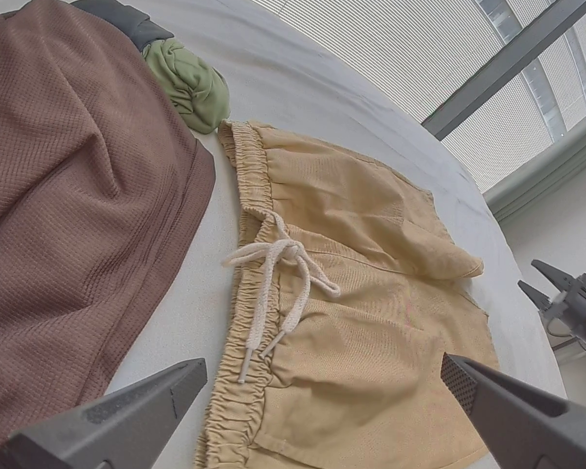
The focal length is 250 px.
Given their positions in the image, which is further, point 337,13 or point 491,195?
point 491,195

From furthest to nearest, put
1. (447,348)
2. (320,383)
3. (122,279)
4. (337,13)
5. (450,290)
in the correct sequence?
(337,13) → (450,290) → (447,348) → (320,383) → (122,279)

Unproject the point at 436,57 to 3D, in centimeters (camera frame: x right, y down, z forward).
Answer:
(70.7, -90.6, 98.3)

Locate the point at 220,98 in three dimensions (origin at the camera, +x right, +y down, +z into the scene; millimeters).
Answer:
(-80, -145, 248)

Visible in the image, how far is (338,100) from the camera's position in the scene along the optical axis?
53.3cm

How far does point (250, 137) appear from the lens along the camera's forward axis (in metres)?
0.24

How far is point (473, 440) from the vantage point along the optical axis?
212 millimetres

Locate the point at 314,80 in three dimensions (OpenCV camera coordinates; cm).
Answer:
(4.4, -35.2, 51.7)

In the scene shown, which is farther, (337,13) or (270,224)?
(337,13)

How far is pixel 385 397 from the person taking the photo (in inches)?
7.39

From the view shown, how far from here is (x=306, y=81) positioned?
48.4cm

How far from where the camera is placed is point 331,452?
0.465ft

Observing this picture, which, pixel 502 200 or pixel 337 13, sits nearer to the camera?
pixel 337 13

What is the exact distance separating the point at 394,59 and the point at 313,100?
962mm

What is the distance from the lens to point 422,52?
0.97 metres

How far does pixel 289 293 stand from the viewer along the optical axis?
190mm

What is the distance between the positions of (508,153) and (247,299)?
185.9cm

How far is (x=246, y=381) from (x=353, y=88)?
0.82 metres

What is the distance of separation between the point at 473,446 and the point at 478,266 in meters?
0.29

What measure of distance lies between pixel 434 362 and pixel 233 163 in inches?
12.56

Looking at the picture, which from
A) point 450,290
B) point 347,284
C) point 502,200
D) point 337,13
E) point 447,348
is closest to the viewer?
point 347,284

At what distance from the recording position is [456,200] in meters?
0.70

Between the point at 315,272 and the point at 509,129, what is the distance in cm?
169.8
